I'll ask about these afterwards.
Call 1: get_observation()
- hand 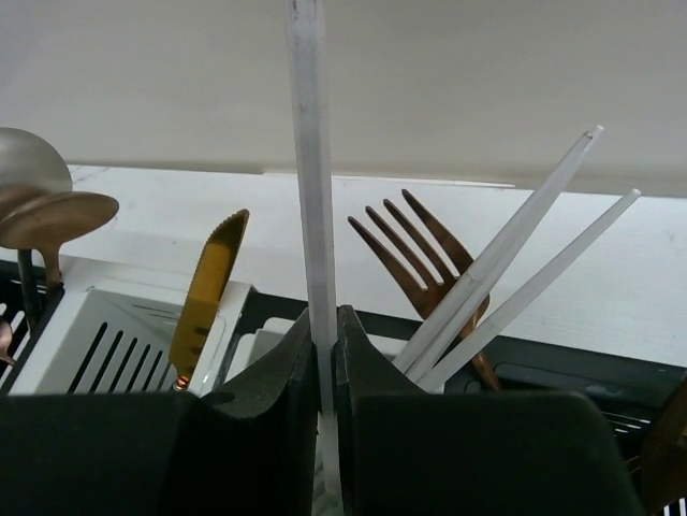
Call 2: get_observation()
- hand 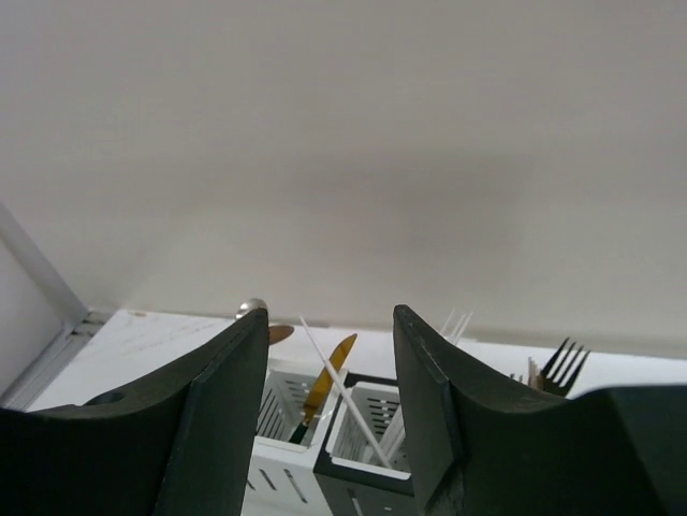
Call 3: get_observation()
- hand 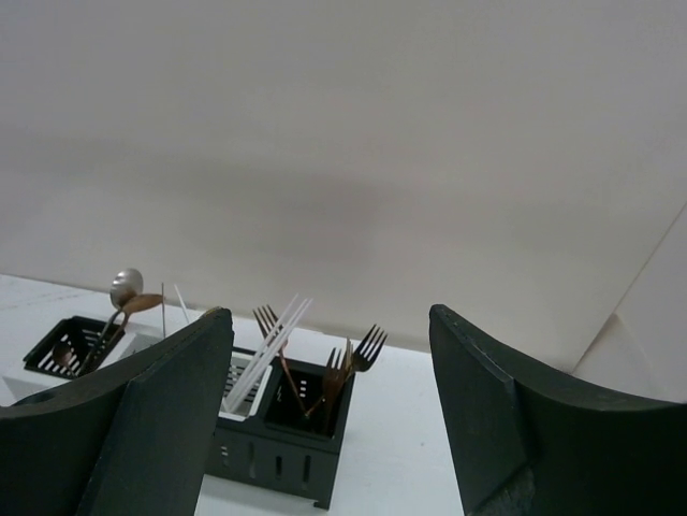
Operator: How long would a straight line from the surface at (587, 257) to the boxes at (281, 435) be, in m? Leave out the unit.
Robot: 0.473
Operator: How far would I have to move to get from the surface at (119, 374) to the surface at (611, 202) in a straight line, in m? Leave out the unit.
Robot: 0.603
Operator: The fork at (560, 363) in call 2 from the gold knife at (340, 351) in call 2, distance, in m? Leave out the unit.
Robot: 0.200
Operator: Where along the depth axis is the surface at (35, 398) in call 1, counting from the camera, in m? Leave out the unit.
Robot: 0.034
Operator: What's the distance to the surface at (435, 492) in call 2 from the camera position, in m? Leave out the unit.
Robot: 0.080
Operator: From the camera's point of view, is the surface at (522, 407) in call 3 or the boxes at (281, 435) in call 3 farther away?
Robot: boxes at (281, 435) in call 3
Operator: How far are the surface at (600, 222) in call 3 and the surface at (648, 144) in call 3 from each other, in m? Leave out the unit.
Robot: 0.110
